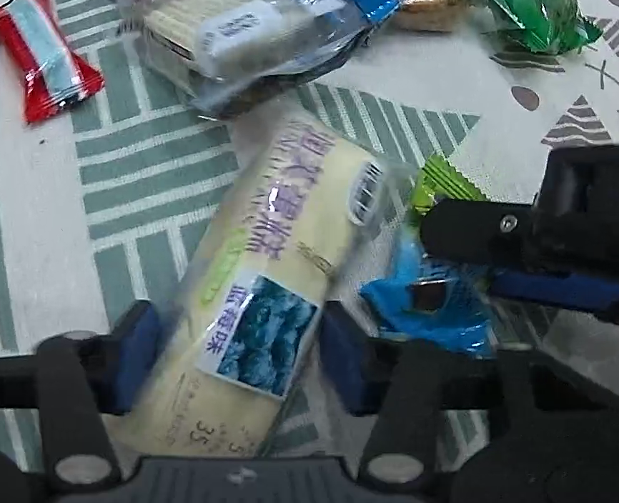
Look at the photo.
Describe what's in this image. A black gripper is positioned around a long cream-coloured packaged snack on a patterned cloth, with several other wrapped snacks lying nearby.
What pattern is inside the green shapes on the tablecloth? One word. Stripes
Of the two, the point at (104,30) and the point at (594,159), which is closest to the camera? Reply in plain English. That would be the point at (594,159).
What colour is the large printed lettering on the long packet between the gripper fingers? Purple
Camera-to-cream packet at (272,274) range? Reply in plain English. Roughly 5.4 in from the viewpoint.
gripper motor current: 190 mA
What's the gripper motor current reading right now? 190 mA
